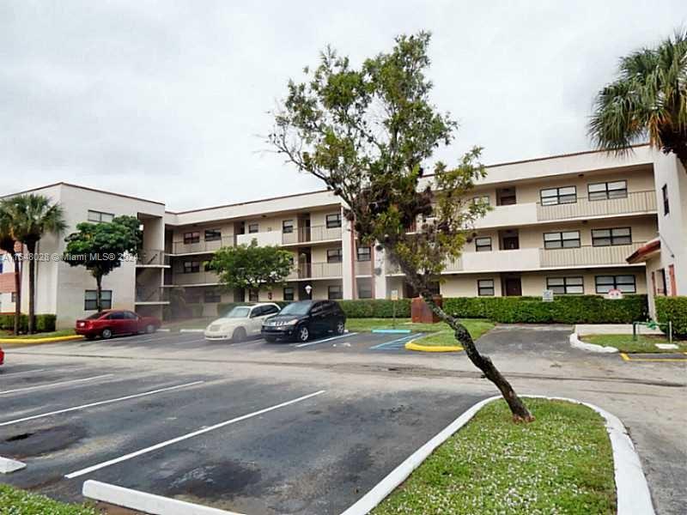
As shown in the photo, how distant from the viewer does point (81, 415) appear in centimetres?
746

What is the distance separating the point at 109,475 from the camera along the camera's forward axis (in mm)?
4734

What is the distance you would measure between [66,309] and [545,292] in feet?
85.8

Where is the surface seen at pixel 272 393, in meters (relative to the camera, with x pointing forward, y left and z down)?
(8.87, 1.38, 2.65)

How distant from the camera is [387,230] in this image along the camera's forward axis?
21.3 feet

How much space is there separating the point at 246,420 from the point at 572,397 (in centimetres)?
554

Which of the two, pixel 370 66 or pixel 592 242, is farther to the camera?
pixel 592 242

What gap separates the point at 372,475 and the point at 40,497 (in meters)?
3.04

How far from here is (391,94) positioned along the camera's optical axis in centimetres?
671

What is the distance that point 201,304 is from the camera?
3641 cm

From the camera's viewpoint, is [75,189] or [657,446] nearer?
[657,446]

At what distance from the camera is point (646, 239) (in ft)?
79.0

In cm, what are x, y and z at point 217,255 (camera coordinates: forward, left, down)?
(2659, 734, -13)

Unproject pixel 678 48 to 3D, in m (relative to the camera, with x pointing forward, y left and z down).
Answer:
(12.78, -9.41, -5.86)

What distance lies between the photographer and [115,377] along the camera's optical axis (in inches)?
455

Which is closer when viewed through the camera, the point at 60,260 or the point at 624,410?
the point at 624,410

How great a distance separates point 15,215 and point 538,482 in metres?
28.9

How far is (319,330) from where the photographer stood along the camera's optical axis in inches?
758

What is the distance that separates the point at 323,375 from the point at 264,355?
179 inches

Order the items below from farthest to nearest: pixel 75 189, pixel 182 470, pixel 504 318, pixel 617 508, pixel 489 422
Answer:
pixel 75 189, pixel 504 318, pixel 489 422, pixel 182 470, pixel 617 508

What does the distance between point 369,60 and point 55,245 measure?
26.7m

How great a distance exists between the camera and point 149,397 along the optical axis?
8.74 meters

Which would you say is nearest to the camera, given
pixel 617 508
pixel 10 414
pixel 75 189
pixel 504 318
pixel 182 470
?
pixel 617 508
